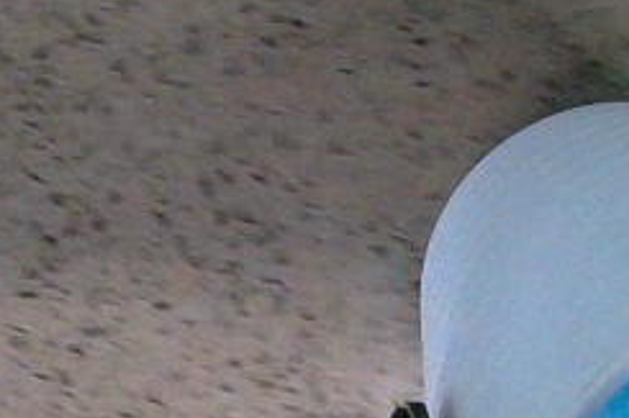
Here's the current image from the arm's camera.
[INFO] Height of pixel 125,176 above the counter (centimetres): 0.0
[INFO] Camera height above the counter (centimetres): 17.1
